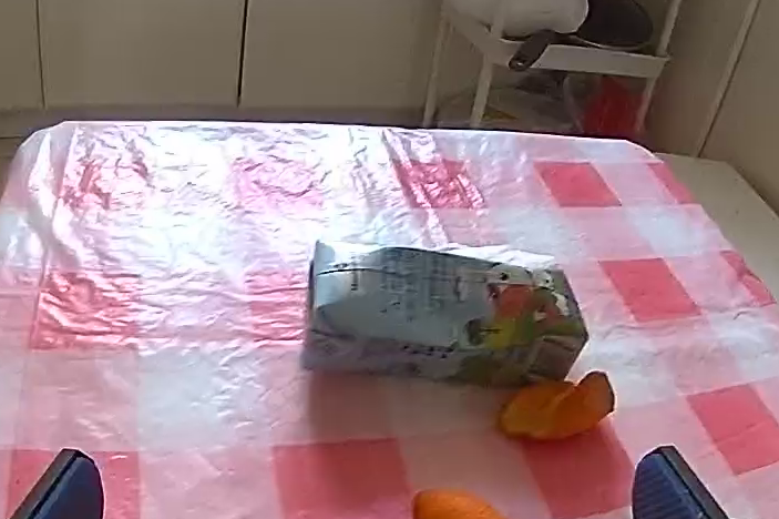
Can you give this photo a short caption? Drink carton and orange pieces on a checked tablecloth
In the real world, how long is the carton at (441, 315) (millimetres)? 124 mm.
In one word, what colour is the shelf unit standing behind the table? White
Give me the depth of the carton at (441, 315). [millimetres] 295 mm.
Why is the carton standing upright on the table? It isn't; it's lying on its side.
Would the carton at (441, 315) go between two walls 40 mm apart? No.
